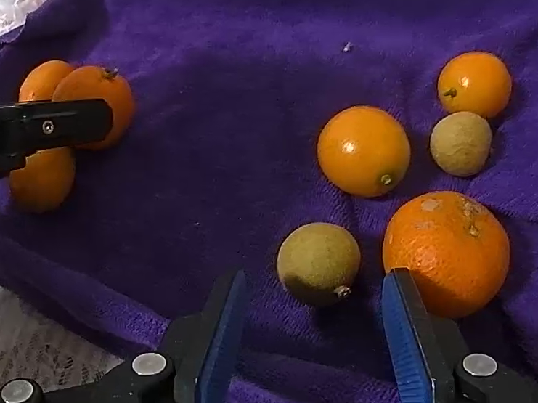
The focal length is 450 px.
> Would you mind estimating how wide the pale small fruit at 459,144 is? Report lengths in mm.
24 mm
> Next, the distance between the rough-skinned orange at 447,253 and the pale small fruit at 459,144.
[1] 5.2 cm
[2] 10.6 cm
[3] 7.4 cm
1
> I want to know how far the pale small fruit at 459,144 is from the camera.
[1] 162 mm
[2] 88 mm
1
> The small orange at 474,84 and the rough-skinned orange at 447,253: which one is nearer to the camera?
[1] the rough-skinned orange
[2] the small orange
1
